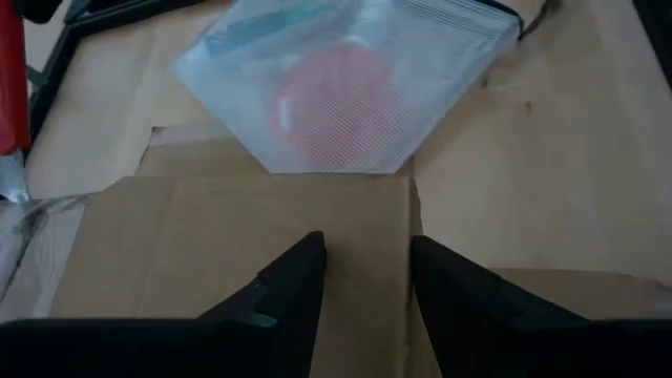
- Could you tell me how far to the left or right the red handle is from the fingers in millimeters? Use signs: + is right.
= -150
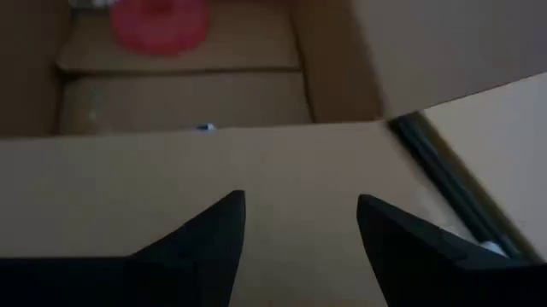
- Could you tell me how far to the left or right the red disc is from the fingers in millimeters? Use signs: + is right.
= -162
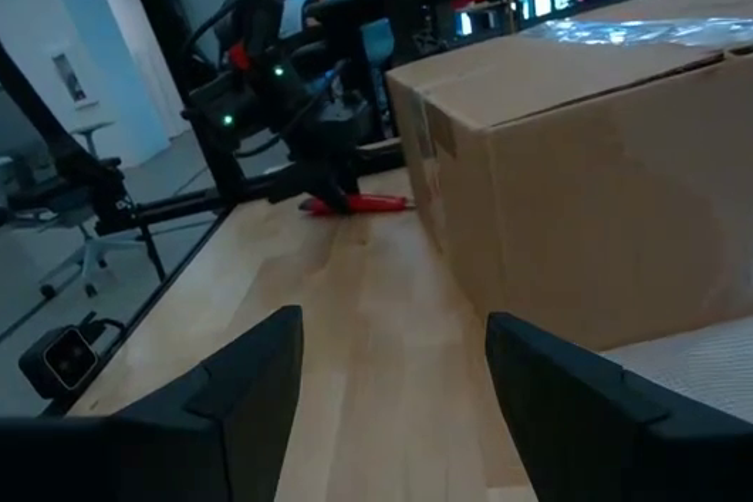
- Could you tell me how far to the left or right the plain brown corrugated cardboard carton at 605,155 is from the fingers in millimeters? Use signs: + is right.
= 115
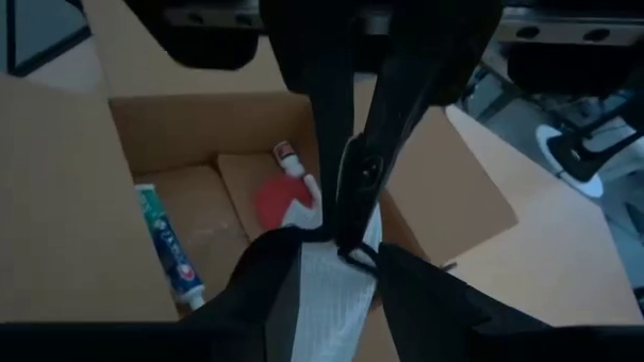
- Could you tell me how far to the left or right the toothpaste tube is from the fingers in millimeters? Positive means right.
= -161
